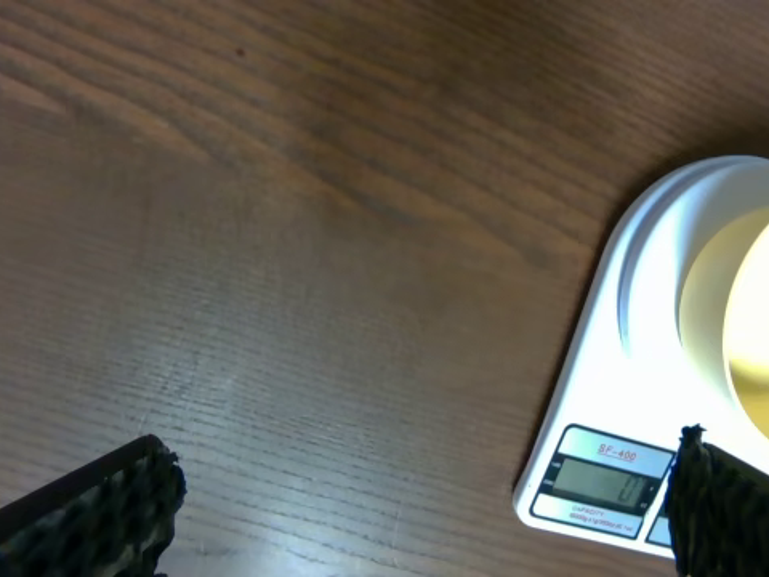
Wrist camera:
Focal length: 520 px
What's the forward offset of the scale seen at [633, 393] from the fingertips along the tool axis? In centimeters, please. 14.6 cm
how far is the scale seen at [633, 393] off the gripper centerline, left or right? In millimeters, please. 106 mm to the right
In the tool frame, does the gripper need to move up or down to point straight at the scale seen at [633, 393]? down
